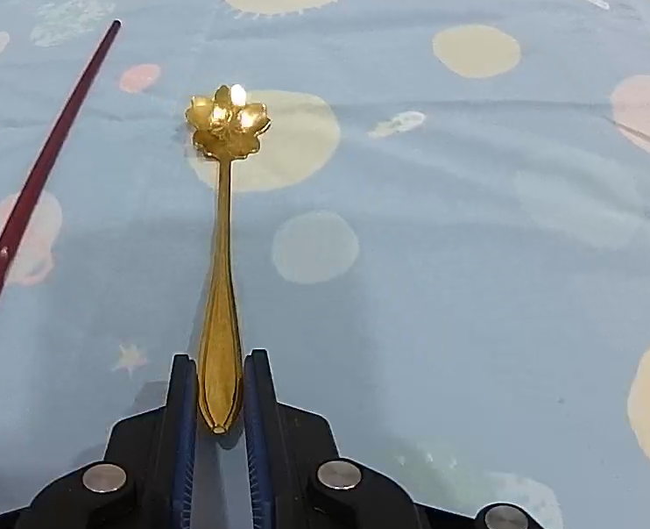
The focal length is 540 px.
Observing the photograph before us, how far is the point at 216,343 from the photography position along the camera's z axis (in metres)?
0.137

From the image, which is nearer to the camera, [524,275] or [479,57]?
[524,275]

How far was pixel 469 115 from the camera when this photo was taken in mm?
178

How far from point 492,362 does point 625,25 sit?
175 mm

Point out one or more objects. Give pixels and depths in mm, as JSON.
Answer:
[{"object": "chopstick", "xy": [24, 220], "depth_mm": 170}, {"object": "cloth", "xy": [480, 220], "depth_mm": 155}, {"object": "gold spoon", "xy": [222, 246], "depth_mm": 155}]

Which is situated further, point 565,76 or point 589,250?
point 565,76

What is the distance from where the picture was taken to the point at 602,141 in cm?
16.6

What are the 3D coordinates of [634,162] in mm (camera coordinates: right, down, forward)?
(106, -32, 160)

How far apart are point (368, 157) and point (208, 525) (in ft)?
0.388

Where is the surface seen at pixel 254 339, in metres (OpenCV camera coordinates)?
(-0.018, 0.020, 0.141)

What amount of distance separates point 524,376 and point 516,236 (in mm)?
42

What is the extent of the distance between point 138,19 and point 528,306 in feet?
0.726

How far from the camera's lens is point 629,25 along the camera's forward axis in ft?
0.659

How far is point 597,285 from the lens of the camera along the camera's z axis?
0.140 m

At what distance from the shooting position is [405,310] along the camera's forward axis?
142mm

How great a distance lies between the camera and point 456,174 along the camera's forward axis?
16.5cm

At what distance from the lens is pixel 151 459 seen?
0.277 ft

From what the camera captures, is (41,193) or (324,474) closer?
(324,474)
